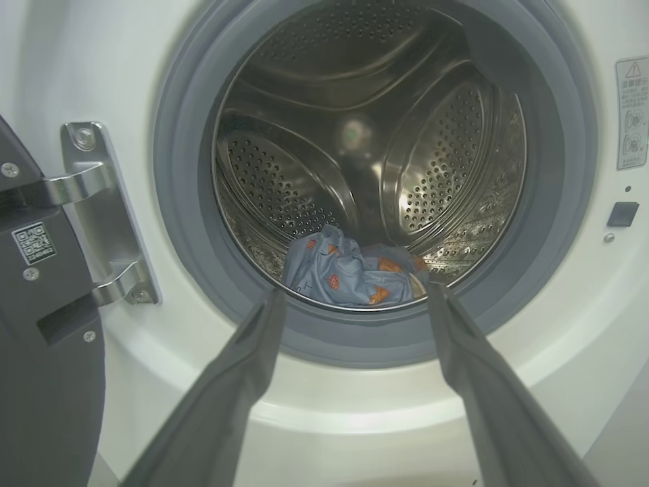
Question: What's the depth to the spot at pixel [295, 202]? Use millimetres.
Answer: It's about 610 millimetres away.

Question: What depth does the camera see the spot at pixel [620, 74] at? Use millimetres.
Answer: 193 millimetres from the camera.

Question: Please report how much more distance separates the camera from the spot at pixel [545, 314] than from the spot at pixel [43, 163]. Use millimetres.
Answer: My estimate is 76 millimetres.

